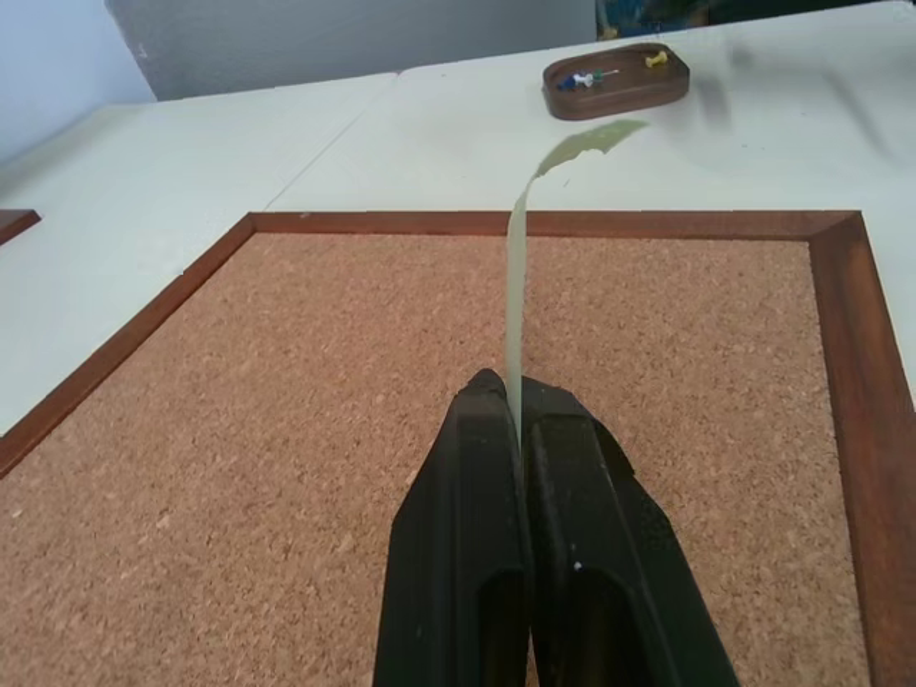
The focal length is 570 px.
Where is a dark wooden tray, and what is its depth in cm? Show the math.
Pixel: (640, 86)
Endpoints: (544, 94), (688, 67)
Apparent span = sqrt((688 - 544)^2 + (94 - 67)^2) = 147 px
Real span: about 9.0 cm
Depth = focal length * real span / apparent span = 570 * 9.0 / 147 = 34.9 cm
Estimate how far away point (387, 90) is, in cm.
49.2
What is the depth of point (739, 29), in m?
0.415
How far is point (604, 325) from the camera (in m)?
0.195
